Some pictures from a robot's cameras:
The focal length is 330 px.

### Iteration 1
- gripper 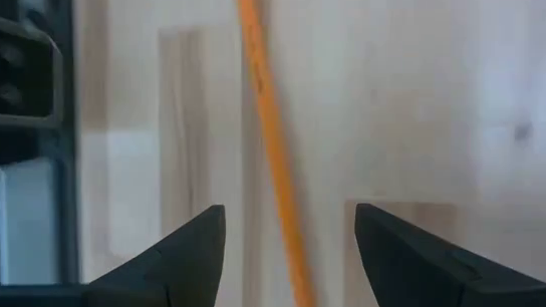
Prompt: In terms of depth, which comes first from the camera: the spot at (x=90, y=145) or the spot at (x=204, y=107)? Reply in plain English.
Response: The spot at (x=204, y=107) is nearer the lens.

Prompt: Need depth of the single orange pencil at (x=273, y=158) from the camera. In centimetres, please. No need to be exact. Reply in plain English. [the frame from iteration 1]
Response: 13 cm or so.


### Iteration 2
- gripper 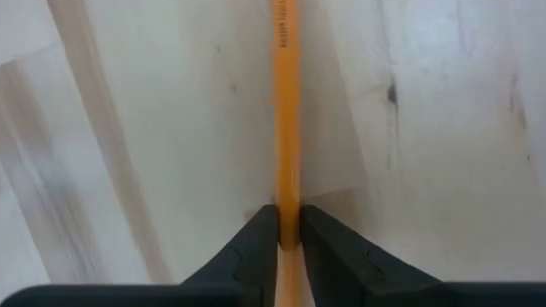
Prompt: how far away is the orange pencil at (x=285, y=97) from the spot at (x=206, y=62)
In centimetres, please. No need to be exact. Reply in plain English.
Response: About 2 cm, straight-line.

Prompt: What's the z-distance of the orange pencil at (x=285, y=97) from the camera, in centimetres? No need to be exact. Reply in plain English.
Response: The camera is 8 cm from the orange pencil at (x=285, y=97).

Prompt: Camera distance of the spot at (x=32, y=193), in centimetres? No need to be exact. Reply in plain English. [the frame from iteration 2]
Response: It's about 9 cm away.

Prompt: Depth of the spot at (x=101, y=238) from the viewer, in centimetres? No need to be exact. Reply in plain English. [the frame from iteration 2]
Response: I'd say 10 cm.

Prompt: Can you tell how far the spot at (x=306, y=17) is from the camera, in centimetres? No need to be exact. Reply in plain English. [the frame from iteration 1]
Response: Around 13 cm.

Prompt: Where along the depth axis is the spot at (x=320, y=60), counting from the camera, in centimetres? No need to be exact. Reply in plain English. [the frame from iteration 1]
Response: The spot at (x=320, y=60) sits about 13 cm away.

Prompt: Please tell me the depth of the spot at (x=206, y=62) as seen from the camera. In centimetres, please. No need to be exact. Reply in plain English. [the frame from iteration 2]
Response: Estimated at 8 cm.

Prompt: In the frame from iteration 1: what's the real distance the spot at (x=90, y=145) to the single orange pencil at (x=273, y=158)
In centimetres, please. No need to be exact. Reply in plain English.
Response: roughly 10 cm

